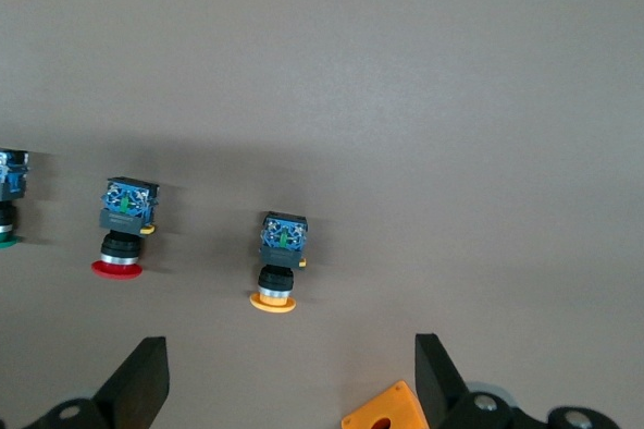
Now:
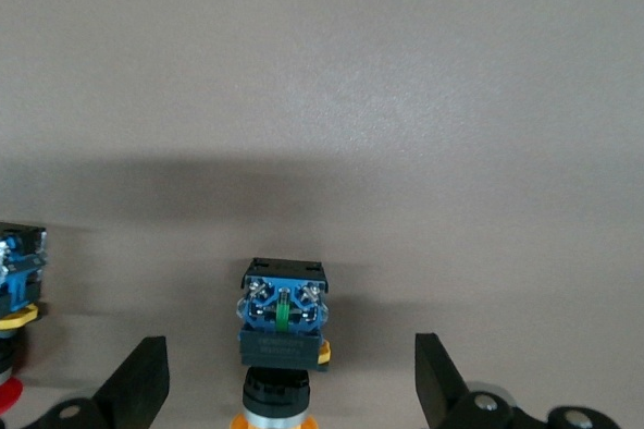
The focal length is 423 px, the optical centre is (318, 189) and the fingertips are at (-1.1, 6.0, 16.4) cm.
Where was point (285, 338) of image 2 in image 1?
[283, 251]
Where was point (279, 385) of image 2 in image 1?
[278, 275]
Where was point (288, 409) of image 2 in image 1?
[282, 287]
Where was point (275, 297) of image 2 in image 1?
[280, 230]
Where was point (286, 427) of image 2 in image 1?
[279, 296]
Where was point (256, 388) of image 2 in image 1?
[266, 275]
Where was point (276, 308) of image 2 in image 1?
[280, 235]
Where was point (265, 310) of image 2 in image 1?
[275, 236]
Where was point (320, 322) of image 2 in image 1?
[302, 245]
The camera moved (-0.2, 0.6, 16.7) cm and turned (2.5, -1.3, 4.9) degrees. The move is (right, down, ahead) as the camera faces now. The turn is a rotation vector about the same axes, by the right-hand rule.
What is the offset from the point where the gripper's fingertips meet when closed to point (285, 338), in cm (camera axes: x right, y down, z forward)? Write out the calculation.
In image 1: (283, 251)
Lens distortion: small
With the camera's turn undone = (283, 251) rotated by (-2.5, 1.3, -4.9) degrees = (299, 272)
Parallax in y = 272 - 338 = -66 px
Pixels from centre = 272 - 189 = 83 px
Depth = (focal length * move down - pixels from centre * move ahead) / parallax = (423 * 0.6 - 83 * 16.7) / (-66) = (253.8 - 1386.1) / (-66) = -1132.3 / (-66) = 17.2 cm
Right of the camera = (x - centre x) * depth / focal length = (285 - 318) * 17.2 / 423 = -1.3 cm
Down from the camera = (y - centre y) * depth / focal length = (338 - 189) * 17.2 / 423 = 6.1 cm
Offset = (right, down, depth) - fingertips = (-1.3, 6.1, 17.2) - (-1.1, 6.0, 16.4) = (-0.2, 0.1, 0.8) cm
Between the fingers? maybe
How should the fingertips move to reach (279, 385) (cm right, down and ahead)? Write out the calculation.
In image 1: (278, 275)
Lens distortion: small
With the camera's turn undone = (278, 275) rotated by (-2.5, 1.3, -4.9) degrees = (296, 297)
Parallax in y = 297 - 385 = -88 px
Pixels from centre = 297 - 189 = 108 px
Depth = (focal length * move down - pixels from centre * move ahead) / parallax = (423 * 0.6 - 108 * 16.7) / (-88) = (253.8 - 1803.6) / (-88) = -1549.8 / (-88) = 17.6 cm
Right of the camera: about -1.7 cm
Down from the camera: about 8.3 cm
Offset = (right, down, depth) - fingertips = (-1.7, 8.3, 17.6) - (-1.1, 6.0, 16.4) = (-0.6, 2.3, 1.2) cm
Between the fingers? no
